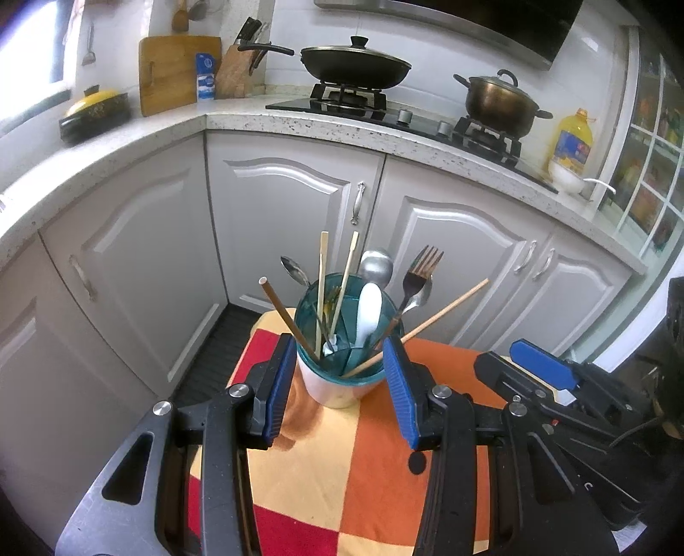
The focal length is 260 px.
| depth to the small spoon at pixel (295, 270) (cm) | 27.7 |
| depth at the fork at pixel (420, 273) (cm) | 25.2 |
| depth at the metal ladle at pixel (376, 265) (cm) | 30.0 |
| the utensil cup at pixel (342, 341) to the white spoon at pixel (370, 309) dist (cm) | 5.7 |
